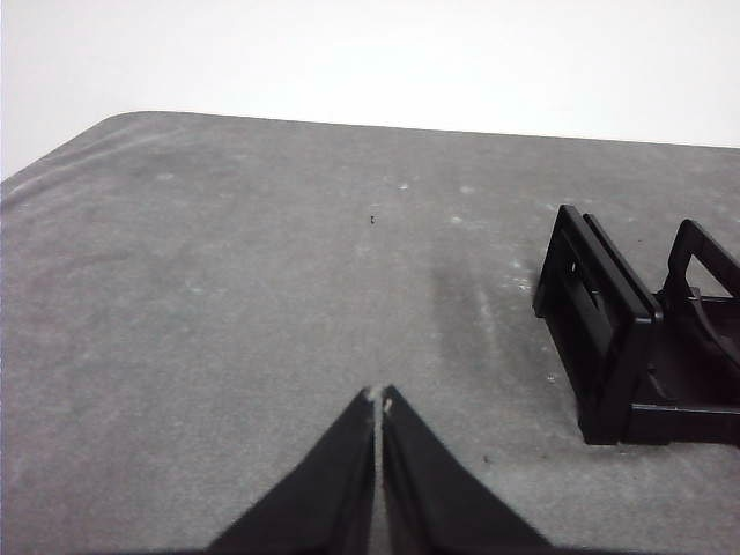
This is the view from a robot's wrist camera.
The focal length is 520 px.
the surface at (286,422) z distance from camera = 26.6 centimeters
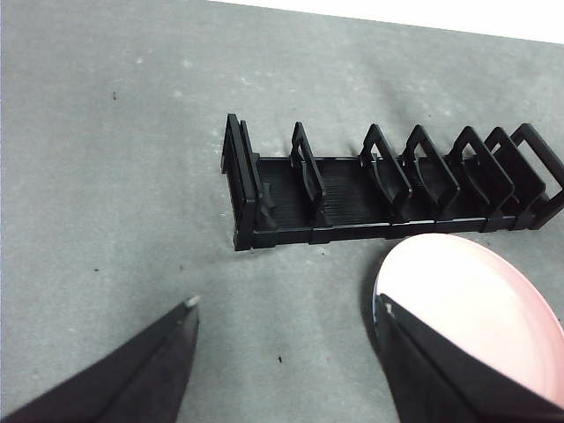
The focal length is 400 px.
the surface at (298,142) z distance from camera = 43.5 centimeters
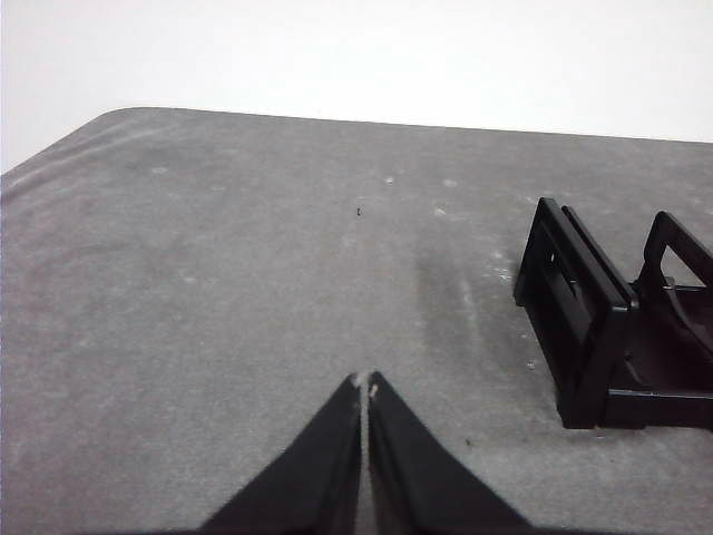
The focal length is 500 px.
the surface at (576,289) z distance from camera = 28.7 centimeters
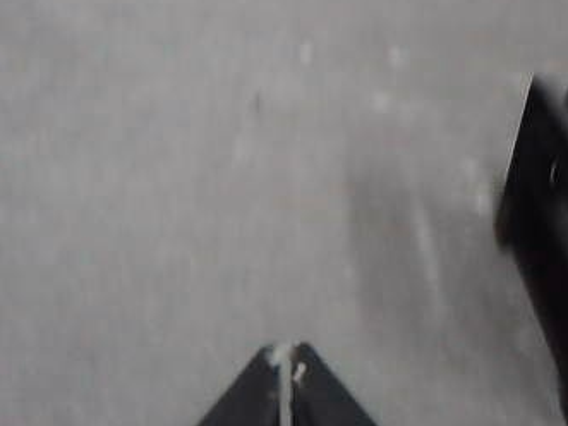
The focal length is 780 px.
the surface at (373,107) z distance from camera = 46.9 centimeters
